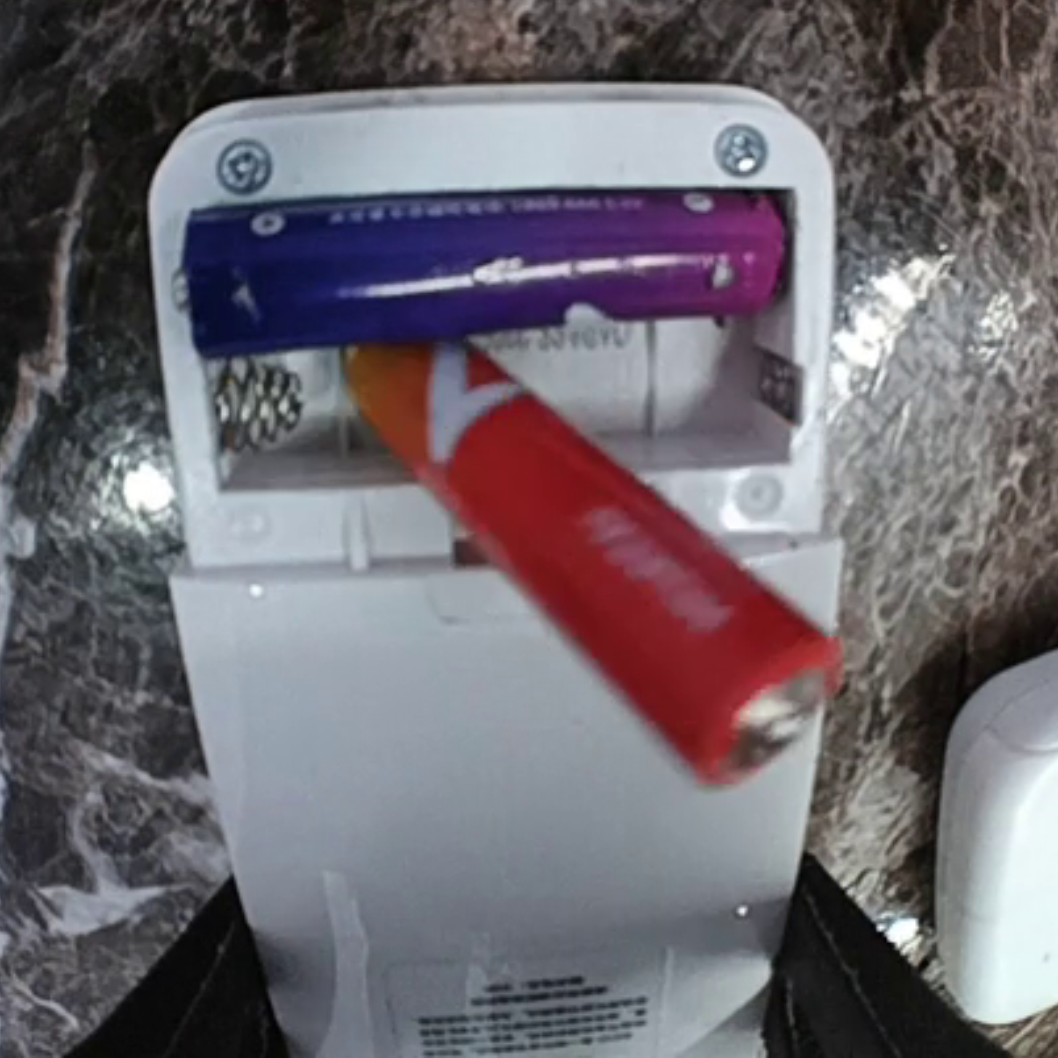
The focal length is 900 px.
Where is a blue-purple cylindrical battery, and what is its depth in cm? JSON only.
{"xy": [443, 267], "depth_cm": 6.2}
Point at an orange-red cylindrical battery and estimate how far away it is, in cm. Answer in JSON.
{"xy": [690, 635], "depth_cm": 4.2}
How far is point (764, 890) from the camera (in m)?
0.078
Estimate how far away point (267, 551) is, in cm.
6.8
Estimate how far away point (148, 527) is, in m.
0.082
